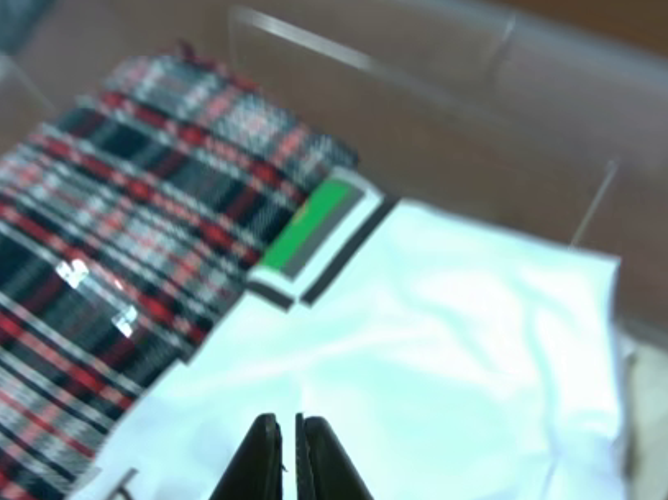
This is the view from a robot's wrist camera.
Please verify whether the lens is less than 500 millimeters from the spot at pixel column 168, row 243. Yes
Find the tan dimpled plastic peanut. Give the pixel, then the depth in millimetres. Not in the image
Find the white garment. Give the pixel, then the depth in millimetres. column 470, row 359, 196 millimeters
